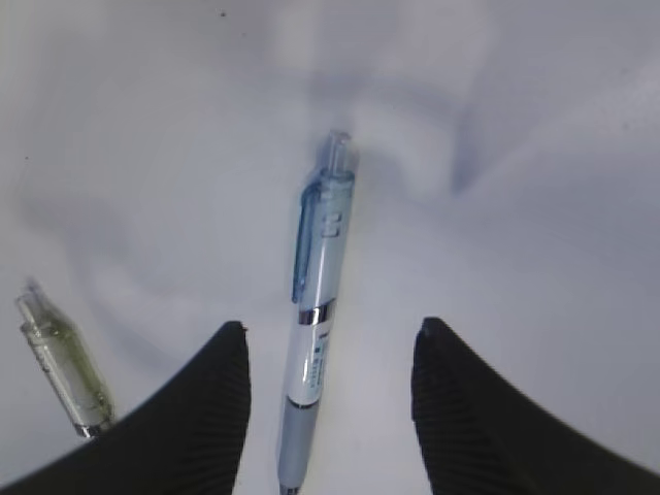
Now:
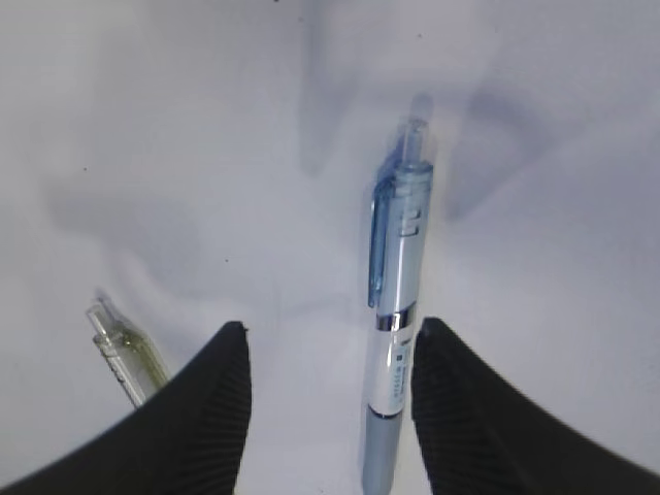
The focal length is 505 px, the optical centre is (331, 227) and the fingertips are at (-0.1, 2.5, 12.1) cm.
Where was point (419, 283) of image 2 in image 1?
[339, 281]
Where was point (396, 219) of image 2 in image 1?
[320, 221]
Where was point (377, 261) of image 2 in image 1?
[302, 260]
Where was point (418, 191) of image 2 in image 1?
[340, 197]
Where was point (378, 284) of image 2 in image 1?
[302, 281]
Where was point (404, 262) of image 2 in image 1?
[325, 261]
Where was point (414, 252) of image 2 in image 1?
[334, 252]
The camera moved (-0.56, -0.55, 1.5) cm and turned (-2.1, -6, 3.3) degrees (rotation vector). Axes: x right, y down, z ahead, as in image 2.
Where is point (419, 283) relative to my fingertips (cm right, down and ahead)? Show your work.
In image 1: (339, 281)
Lens distortion: small
With the camera's turn undone = (339, 281) rotated by (2.1, 6, -3.3) degrees = (395, 261)
Shift in x = 395 - 419 = -24 px
Pixels from centre = 395 - 331 = 64 px
Depth = (focal length * move right - pixels from centre * move ahead) / shift = (505 * (-0.56) - 64 * 1.5) / (-24) = (-282.8 - 96) / (-24) = -378.8 / (-24) = 15.8 cm
Right of the camera = (x - centre x) * depth / focal length = (419 - 331) * 15.8 / 505 = 2.8 cm
Down from the camera = (y - centre y) * depth / focal length = (283 - 227) * 15.8 / 505 = 1.8 cm
From the fingertips = (right, down, depth) - fingertips = (2.8, 1.8, 15.8) - (-0.1, 2.5, 12.1) = (2.9, -0.7, 3.7) cm
Between the fingers? no
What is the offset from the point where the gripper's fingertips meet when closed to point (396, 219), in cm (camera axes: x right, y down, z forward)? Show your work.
In image 1: (320, 221)
Lens distortion: small
With the camera's turn undone = (320, 221) rotated by (2.1, 6, -3.3) degrees = (372, 202)
Shift in x = 372 - 396 = -24 px
Pixels from centre = 372 - 331 = 41 px
Depth = (focal length * move right - pixels from centre * move ahead) / shift = (505 * (-0.56) - 41 * 1.5) / (-24) = (-282.8 - 61.5) / (-24) = -344.3 / (-24) = 14.3 cm
Right of the camera = (x - centre x) * depth / focal length = (396 - 331) * 14.3 / 505 = 1.8 cm
Down from the camera = (y - centre y) * depth / focal length = (219 - 227) * 14.3 / 505 = -0.2 cm
From the fingertips = (right, down, depth) - fingertips = (1.8, -0.2, 14.3) - (-0.1, 2.5, 12.1) = (1.9, -2.7, 2.2) cm
Between the fingers? no
